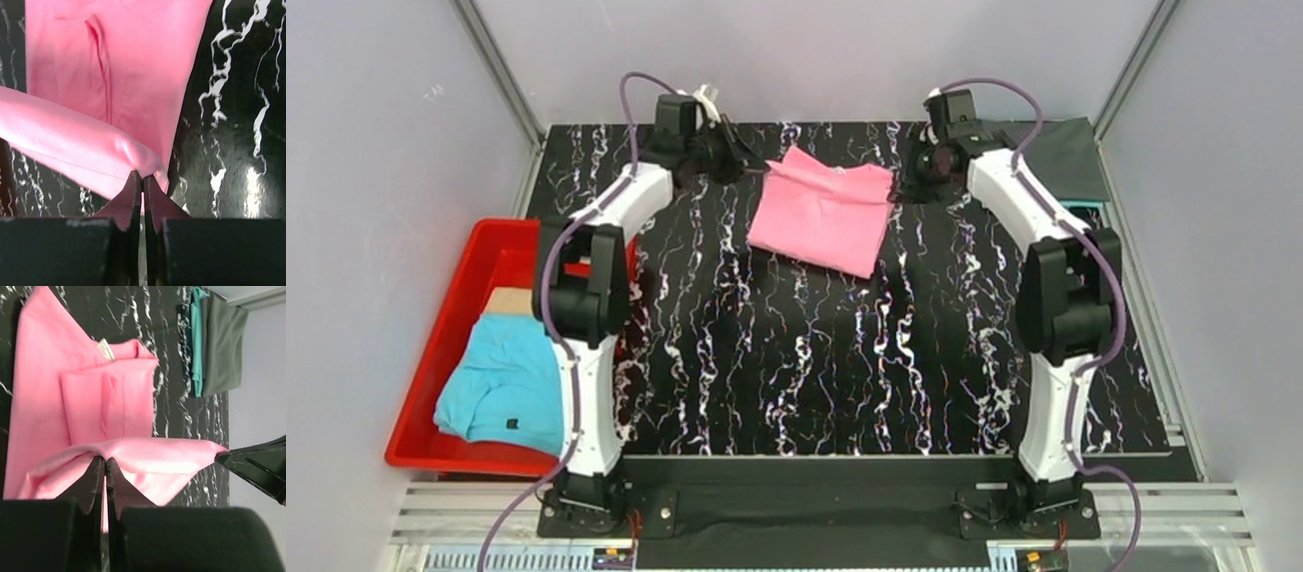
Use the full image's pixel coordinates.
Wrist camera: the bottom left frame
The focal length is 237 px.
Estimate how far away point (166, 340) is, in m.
0.412
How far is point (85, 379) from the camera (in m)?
0.273
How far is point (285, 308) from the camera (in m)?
0.582
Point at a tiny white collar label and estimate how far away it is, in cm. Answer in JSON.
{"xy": [106, 348], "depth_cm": 30.0}
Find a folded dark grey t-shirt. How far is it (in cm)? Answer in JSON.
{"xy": [223, 346], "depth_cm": 53.0}
